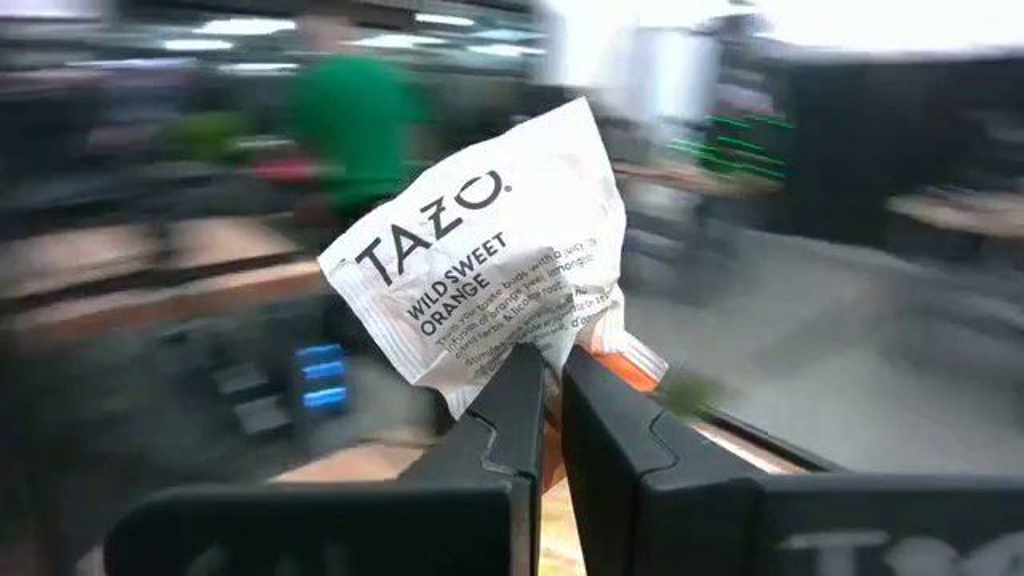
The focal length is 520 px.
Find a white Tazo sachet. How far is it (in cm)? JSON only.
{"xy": [471, 271], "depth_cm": 10.3}
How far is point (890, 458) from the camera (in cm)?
202.2
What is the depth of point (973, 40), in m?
3.58
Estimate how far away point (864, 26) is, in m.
3.88
